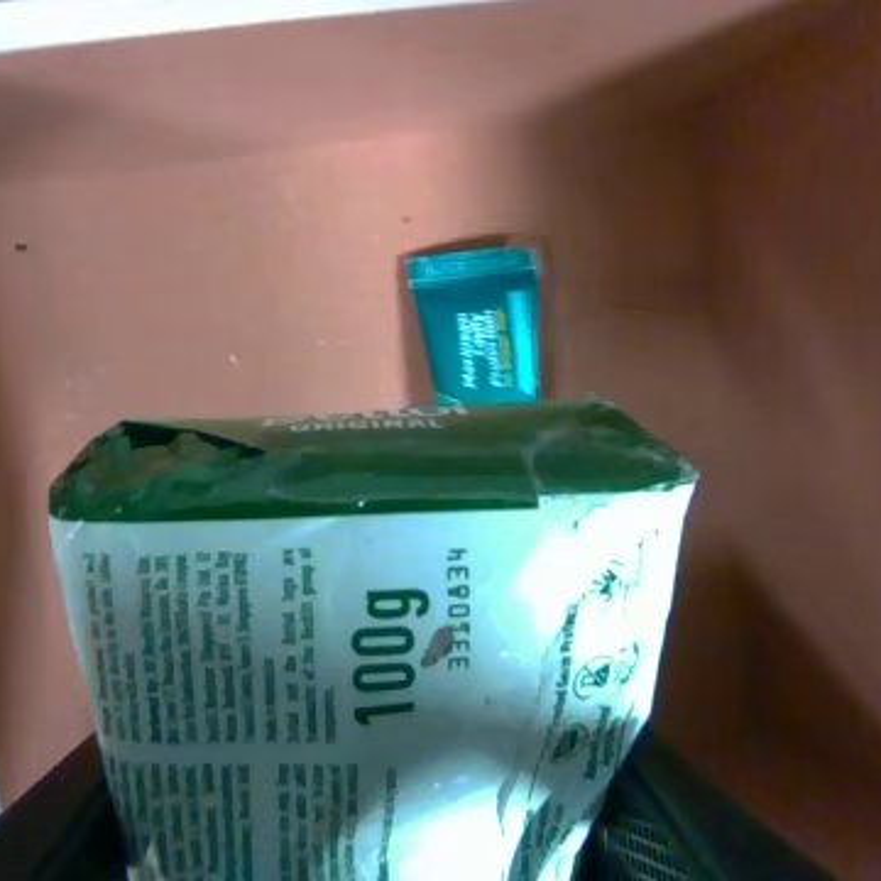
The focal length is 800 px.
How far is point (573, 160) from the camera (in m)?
0.222
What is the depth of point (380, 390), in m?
0.218
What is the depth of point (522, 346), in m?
0.209
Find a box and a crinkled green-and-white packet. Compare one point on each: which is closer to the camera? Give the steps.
Box: pixel (130, 182), depth ≈ 20.3 cm
Crinkled green-and-white packet: pixel (370, 583), depth ≈ 6.1 cm
Depths: 6.1 < 20.3
Answer: crinkled green-and-white packet
